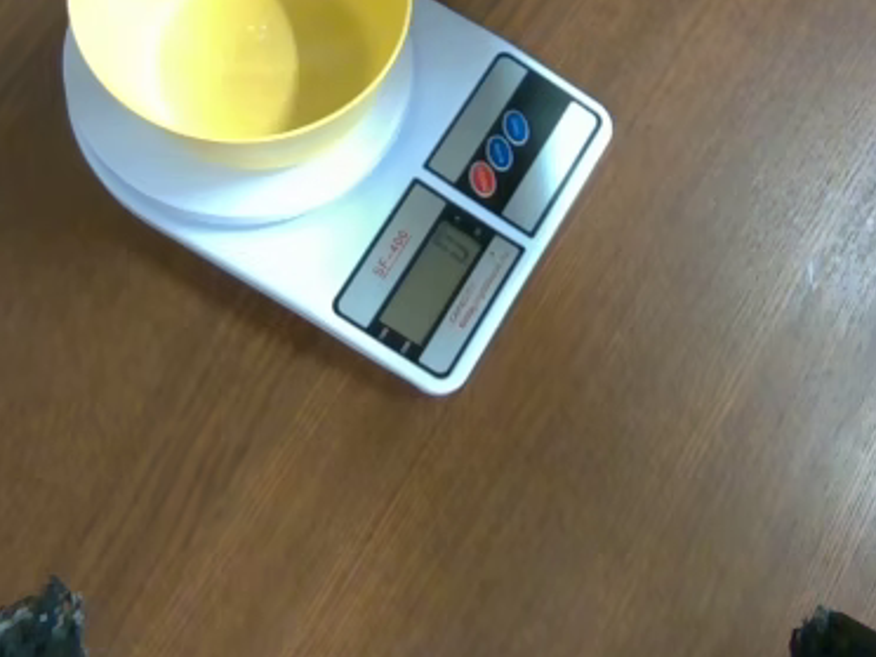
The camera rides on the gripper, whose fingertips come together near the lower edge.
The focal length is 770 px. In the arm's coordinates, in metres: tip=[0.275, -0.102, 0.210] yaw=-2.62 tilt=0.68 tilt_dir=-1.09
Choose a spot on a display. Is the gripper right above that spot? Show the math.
Display: at (450, 253)
Spot straight below the gripper: (427, 578)
Offset right in the picture ≈ 0.007 m
Offset up in the picture ≈ 0.133 m
Picture right, in the arm's axes = (cos(yaw), sin(yaw)) = (cos(-2.62), sin(-2.62)) = (-0.867, -0.498)
Picture up, in the arm's axes = (-sin(yaw), cos(yaw)) = (0.498, -0.867)
Move = offset right × picture right + offset up × picture up = 0.007 × (-0.867, -0.498) + 0.133 × (0.498, -0.867) = (0.060, -0.119) m
Target = tip + move = (0.275, -0.102) + (0.060, -0.119) = (0.335, -0.221) m
Distance to move = √(0.060² + (-0.119)²) = 0.133 m
Lined up (within 0.02 m)? 0.133 ≥ 0.02, so no
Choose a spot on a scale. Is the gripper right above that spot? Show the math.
Scale: at (392, 234)
Spot straight below the gripper: (427, 578)
Offset right in the picture ≈ -0.017 m
Offset up in the picture ≈ 0.139 m
Picture right, in the arm's axes = (cos(yaw), sin(yaw)) = (cos(-2.62), sin(-2.62)) = (-0.867, -0.498)
Picture up, in the arm's axes = (-sin(yaw), cos(yaw)) = (0.498, -0.867)
Move = offset right × picture right + offset up × picture up = -0.017 × (-0.867, -0.498) + 0.139 × (0.498, -0.867) = (0.084, -0.112) m
Target = tip + move = (0.275, -0.102) + (0.084, -0.112) = (0.359, -0.214) m
Distance to move = √(0.084² + (-0.112)²) = 0.140 m
Lined up (within 0.02 m)? 0.140 ≥ 0.02, so no
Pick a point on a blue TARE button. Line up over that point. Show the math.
Blue TARE button: at (519, 128)
Spot straight below the gripper: (427, 578)
Offset right in the picture ≈ 0.037 m
Offset up in the picture ≈ 0.192 m
Picture right, in the arm's axes = (cos(yaw), sin(yaw)) = (cos(-2.62), sin(-2.62)) = (-0.867, -0.498)
Picture up, in the arm's axes = (-sin(yaw), cos(yaw)) = (0.498, -0.867)
Move = offset right × picture right + offset up × picture up = 0.037 × (-0.867, -0.498) + 0.192 × (0.498, -0.867) = (0.064, -0.185) m
Target = tip + move = (0.275, -0.102) + (0.064, -0.185) = (0.339, -0.287) m
Distance to move = √(0.064² + (-0.185)²) = 0.196 m
Lined up already (within 0.02 m)? 0.196 ≥ 0.02, so no
